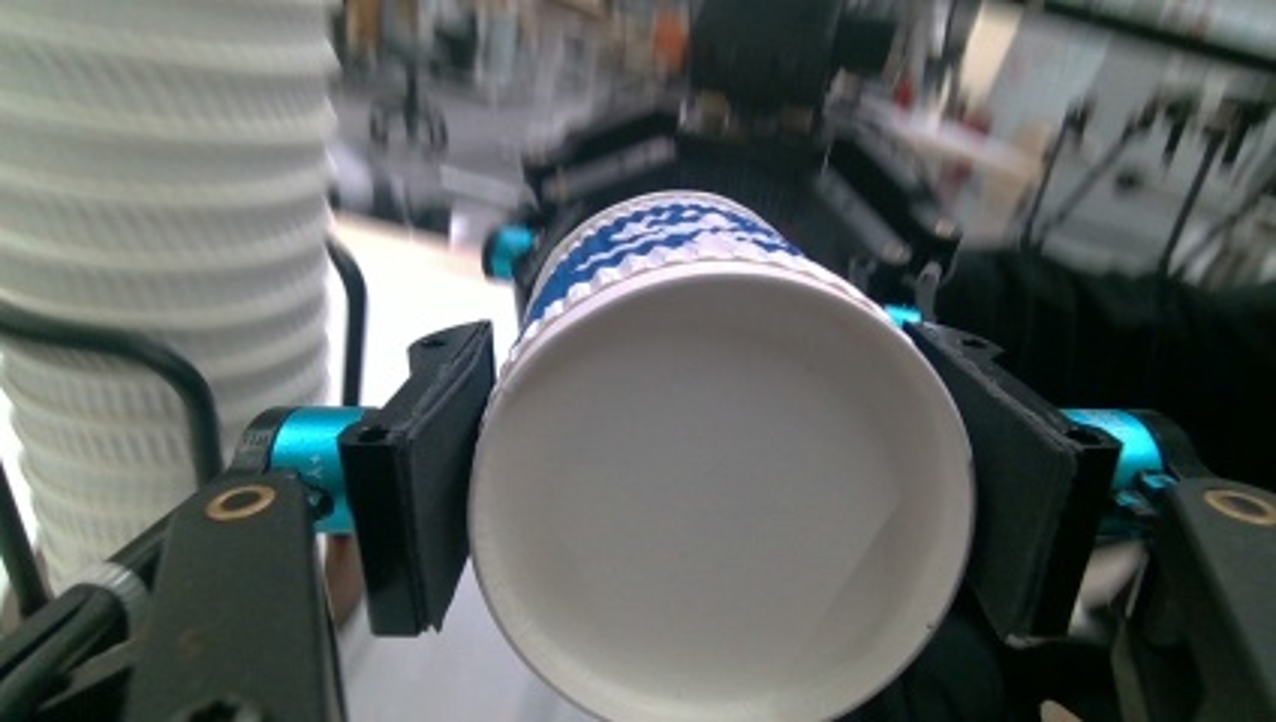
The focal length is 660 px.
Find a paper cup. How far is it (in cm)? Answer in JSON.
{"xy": [723, 503], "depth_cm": 7.5}
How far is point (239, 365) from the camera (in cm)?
16.6
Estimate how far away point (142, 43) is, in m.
0.126
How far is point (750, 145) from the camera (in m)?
0.197
